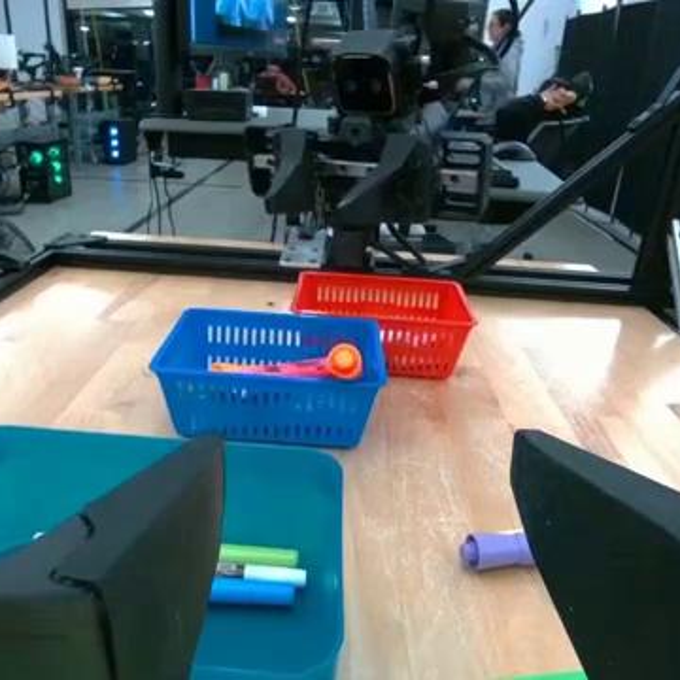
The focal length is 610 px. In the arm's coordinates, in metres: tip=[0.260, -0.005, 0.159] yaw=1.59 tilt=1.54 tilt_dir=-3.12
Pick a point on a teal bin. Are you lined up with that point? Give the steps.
Teal bin: at (14, 478)
Spot straight below the gripper: below the picture
Error right in the picture ≈ -0.150 m
Error up in the picture ≈ 0.162 m
Picture right, in the arm's axes = (cos(yaw), sin(yaw)) = (cos(1.59), sin(1.59)) = (-0.019, 1.000)
Picture up, in the arm's axes = (-sin(yaw), cos(yaw)) = (-1.000, -0.019)
Move = error right × picture right + error up × picture up = -0.150 × (-0.019, 1.000) + 0.162 × (-1.000, -0.019) = (-0.159, -0.153) m
Goal = tip + move = (0.260, -0.005) + (-0.159, -0.153) = (0.101, -0.158) m
Distance to move = √((-0.159)² + (-0.153)²) = 0.221 m
Lined up (within 0.02 m)? 0.221 ≥ 0.02, so no
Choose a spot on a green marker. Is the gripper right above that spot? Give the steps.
Green marker: at (233, 554)
Spot straight below the gripper: below the picture
Error right in the picture ≈ -0.038 m
Error up in the picture ≈ 0.142 m
Picture right, in the arm's axes = (cos(yaw), sin(yaw)) = (cos(1.59), sin(1.59)) = (-0.019, 1.000)
Picture up, in the arm's axes = (-sin(yaw), cos(yaw)) = (-1.000, -0.019)
Move = error right × picture right + error up × picture up = -0.038 × (-0.019, 1.000) + 0.142 × (-1.000, -0.019) = (-0.141, -0.041) m
Goal = tip + move = (0.260, -0.005) + (-0.141, -0.041) = (0.119, -0.046) m
Distance to move = √((-0.141)² + (-0.041)²) = 0.147 m
Lined up (within 0.02 m)? 0.147 ≥ 0.02, so no
